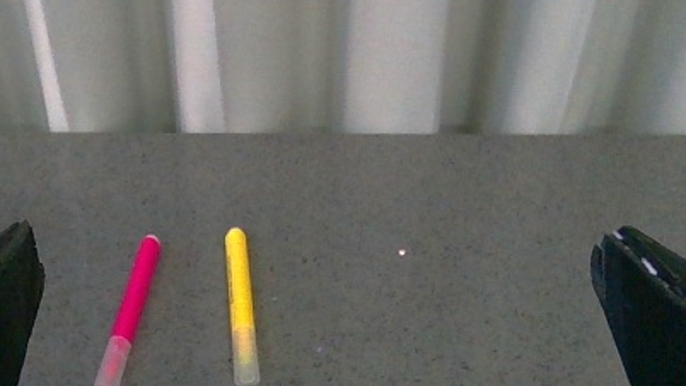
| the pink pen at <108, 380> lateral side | left |
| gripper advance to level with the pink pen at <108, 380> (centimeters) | 19.7 |
